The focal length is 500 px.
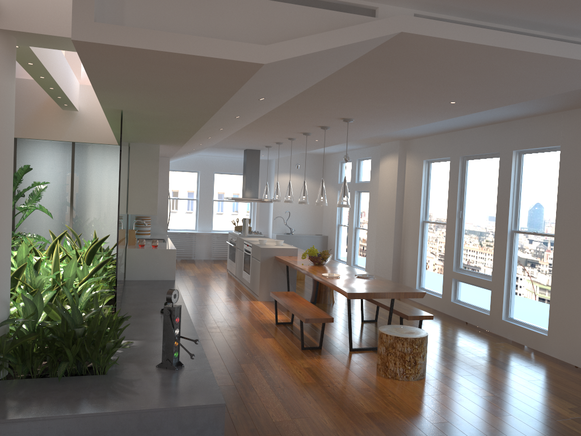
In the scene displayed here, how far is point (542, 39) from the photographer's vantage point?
9.61 ft

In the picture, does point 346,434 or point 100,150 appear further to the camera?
point 100,150

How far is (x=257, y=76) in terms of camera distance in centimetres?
278

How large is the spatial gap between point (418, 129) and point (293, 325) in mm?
3408

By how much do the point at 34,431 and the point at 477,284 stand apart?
5.69m

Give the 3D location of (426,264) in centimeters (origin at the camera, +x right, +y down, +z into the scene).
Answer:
(221, 75, 819)

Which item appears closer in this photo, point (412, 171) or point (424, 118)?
point (424, 118)

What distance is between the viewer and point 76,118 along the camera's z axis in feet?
23.6

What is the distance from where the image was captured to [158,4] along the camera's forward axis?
2.43 meters

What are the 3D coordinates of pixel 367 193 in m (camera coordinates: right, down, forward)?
(1.60, -0.50, 10.48)

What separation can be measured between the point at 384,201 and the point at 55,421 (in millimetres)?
7279

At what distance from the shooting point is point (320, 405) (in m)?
3.96

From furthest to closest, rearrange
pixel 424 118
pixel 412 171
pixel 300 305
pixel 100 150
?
pixel 412 171, pixel 100 150, pixel 300 305, pixel 424 118

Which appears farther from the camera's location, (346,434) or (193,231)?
(193,231)

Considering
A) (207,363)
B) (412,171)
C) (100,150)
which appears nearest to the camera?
(207,363)

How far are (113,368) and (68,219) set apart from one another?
14.5 feet

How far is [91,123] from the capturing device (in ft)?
23.8

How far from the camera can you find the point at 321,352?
5331 millimetres

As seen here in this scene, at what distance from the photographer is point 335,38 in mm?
2565

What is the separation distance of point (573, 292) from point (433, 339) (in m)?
1.62

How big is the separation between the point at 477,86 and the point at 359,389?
2654mm

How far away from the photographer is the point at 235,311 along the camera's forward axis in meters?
6.98

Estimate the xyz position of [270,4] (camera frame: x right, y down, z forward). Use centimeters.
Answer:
(-10, -110, 259)
